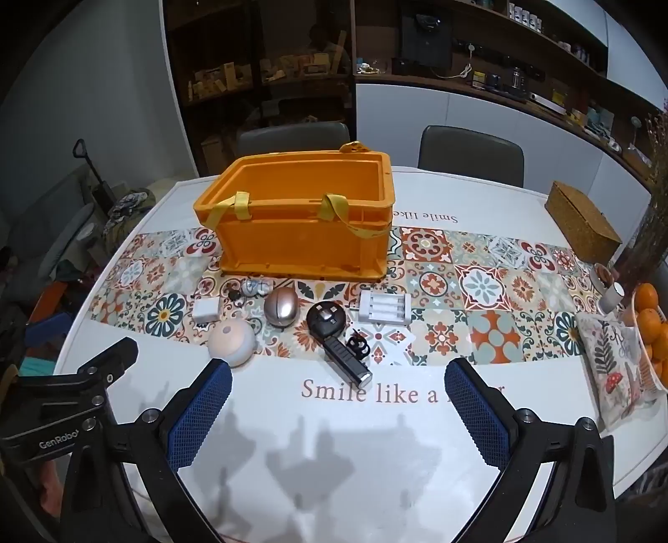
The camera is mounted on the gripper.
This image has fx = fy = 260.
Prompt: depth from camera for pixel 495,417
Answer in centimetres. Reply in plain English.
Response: Pixel 495,417 sits 6.6 centimetres from the camera.

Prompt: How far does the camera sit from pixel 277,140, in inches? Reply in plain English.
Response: Pixel 277,140 lies at roughly 28.0 inches from the camera.

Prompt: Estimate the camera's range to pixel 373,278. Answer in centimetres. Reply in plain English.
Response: The distance between the lens and pixel 373,278 is 40.1 centimetres.

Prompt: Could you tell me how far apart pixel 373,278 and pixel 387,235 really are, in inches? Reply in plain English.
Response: Pixel 387,235 lies at a distance from pixel 373,278 of about 2.8 inches.

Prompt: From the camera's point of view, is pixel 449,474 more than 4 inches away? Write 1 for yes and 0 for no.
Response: 1

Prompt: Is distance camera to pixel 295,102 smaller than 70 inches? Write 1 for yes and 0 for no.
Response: 1

